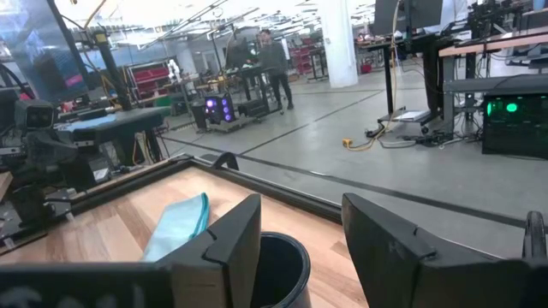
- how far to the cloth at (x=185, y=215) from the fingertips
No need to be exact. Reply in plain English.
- Approximately 17 inches.
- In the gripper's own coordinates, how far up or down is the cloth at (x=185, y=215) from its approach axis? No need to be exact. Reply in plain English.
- You'd move 9 inches down.
